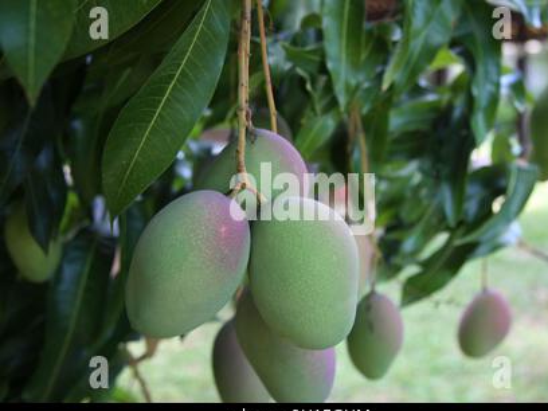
the mango at (305, 274) width, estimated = 6.8 centimeters.
the mango at (305, 274) depth (from camera) = 73.0 centimeters.
